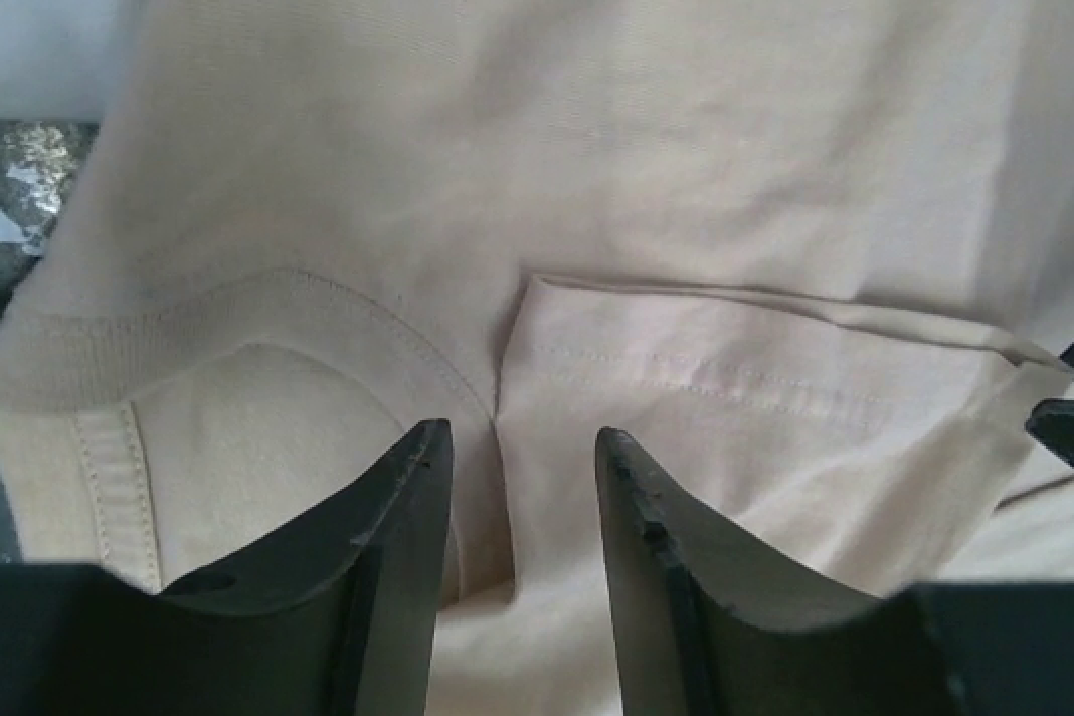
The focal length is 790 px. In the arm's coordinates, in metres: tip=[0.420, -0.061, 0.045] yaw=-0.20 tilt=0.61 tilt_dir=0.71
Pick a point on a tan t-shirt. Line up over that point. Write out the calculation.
Tan t-shirt: at (706, 155)
Where the gripper would land: (472, 383)
Offset right in the picture ~ 0.056 m
Offset up in the picture ~ 0.048 m
Picture right, in the arm's axes = (cos(yaw), sin(yaw)) = (cos(-0.20), sin(-0.20)) = (0.980, -0.199)
Picture up, in the arm's axes = (-sin(yaw), cos(yaw)) = (0.199, 0.980)
Move = offset right * picture right + offset up * picture up = 0.056 * (0.980, -0.199) + 0.048 * (0.199, 0.980) = (0.064, 0.036) m
Target = tip + move = (0.420, -0.061) + (0.064, 0.036) = (0.484, -0.025) m
Length of the move = sqrt(0.064**2 + 0.036**2) = 0.073 m
Already lined up (within 0.02 m)? 0.073 >= 0.02, so no
